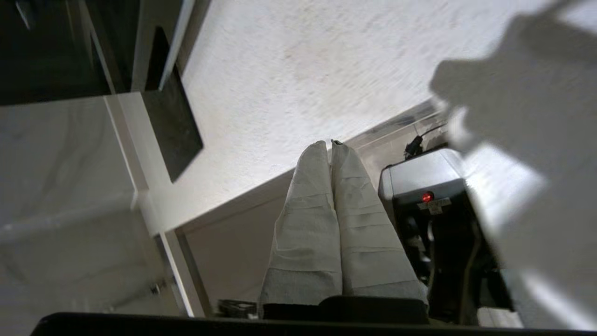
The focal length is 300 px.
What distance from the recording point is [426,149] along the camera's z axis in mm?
173

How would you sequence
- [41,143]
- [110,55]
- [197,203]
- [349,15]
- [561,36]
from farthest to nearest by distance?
1. [41,143]
2. [197,203]
3. [110,55]
4. [349,15]
5. [561,36]

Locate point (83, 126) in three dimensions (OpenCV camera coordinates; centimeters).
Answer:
(-82.3, -15.8, 112.4)

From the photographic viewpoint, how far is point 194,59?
0.402 metres

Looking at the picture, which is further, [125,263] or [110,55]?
[125,263]

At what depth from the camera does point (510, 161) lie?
0.140 metres

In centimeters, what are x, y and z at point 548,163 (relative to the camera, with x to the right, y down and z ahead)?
(10.9, -0.2, 12.9)

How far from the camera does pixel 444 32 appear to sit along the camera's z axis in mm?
144

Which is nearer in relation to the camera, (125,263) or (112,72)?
(112,72)

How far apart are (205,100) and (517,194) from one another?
378 mm

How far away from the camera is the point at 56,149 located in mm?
1065

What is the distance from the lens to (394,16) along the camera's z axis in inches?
6.20

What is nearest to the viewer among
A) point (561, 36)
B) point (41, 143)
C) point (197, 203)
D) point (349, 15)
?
point (561, 36)

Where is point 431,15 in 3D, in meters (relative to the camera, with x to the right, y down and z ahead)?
(0.065, -0.075, 0.145)

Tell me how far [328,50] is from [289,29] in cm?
4.6

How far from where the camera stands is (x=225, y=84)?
0.353 meters

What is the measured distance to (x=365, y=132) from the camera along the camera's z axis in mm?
203

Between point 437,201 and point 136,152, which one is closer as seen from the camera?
point 437,201

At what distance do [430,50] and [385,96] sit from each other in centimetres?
3.6

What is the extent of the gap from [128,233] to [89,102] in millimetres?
570

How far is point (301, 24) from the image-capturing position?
0.702ft

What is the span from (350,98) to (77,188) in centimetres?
120.6

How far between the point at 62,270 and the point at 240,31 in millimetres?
1366
